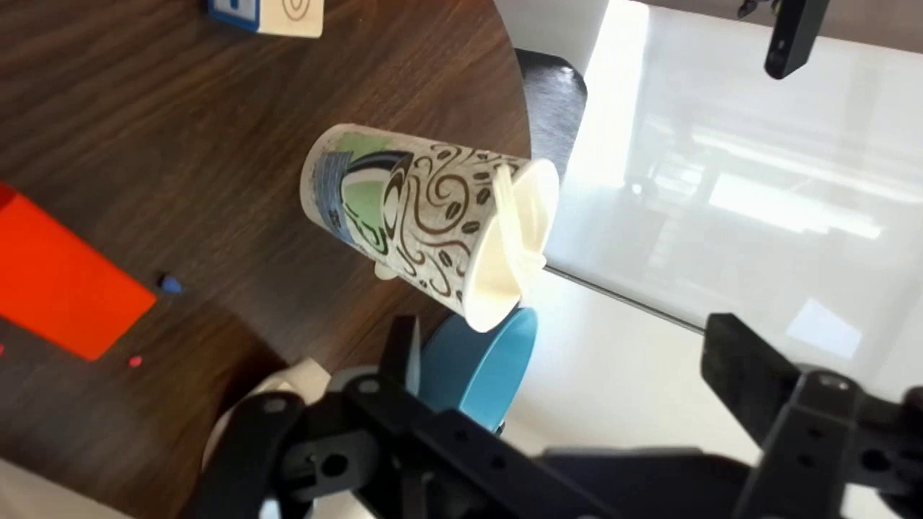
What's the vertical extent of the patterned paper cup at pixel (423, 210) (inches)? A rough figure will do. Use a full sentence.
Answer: The patterned paper cup at pixel (423, 210) stands 5 inches high.
